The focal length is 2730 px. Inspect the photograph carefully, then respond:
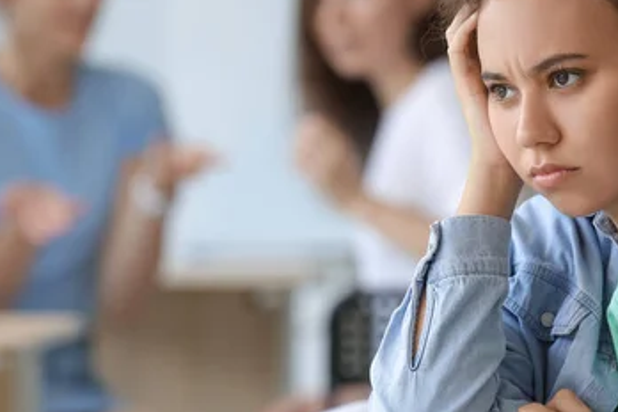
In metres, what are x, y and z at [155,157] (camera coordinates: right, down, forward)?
(-0.38, -0.12, 6.75)

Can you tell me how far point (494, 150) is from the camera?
2695 mm

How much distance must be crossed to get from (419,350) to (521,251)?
0.90 feet

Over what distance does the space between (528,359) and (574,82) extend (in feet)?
1.22

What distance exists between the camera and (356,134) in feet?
21.1

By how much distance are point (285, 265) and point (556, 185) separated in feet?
18.1

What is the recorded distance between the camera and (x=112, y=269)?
22.0 ft

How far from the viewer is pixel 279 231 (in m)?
8.18

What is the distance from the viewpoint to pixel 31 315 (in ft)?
21.5

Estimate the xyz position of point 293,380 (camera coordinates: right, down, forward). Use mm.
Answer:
(-45, 523, 8183)

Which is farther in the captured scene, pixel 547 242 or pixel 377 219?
pixel 377 219

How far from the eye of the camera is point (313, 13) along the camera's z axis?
6.37 meters

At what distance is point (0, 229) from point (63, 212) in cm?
38

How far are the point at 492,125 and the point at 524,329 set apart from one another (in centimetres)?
25

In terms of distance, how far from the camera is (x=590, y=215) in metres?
2.72

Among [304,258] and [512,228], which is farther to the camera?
[304,258]

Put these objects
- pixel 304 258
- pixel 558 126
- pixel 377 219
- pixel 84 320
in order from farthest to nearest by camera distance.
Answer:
1. pixel 304 258
2. pixel 84 320
3. pixel 377 219
4. pixel 558 126

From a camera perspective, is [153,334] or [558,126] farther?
[153,334]

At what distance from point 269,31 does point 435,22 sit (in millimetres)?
5185

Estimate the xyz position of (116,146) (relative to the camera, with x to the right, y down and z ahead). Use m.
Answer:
(-0.49, -0.15, 6.94)

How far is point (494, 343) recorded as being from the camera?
8.49 feet

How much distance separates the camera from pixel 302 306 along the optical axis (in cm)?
815

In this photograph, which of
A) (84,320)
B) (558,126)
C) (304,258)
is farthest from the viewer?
(304,258)
